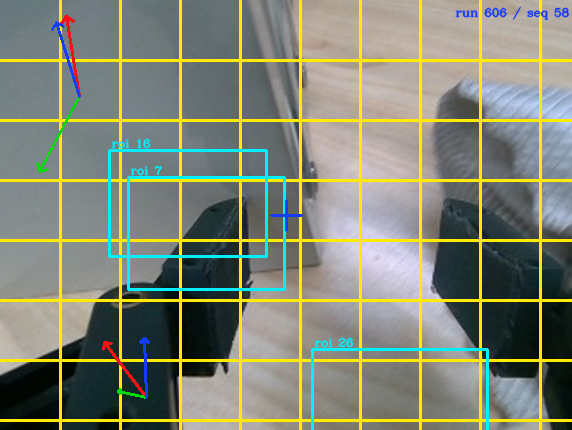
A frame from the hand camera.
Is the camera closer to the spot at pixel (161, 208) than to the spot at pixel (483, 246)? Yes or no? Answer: no
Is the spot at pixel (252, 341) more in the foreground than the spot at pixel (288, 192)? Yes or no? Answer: no
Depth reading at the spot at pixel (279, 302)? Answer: roughly 14.0 centimeters
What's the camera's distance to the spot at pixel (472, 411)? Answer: roughly 11.2 centimeters
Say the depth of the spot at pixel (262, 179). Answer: roughly 10.1 centimeters
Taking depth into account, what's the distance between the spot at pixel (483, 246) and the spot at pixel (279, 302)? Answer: roughly 7.9 centimeters
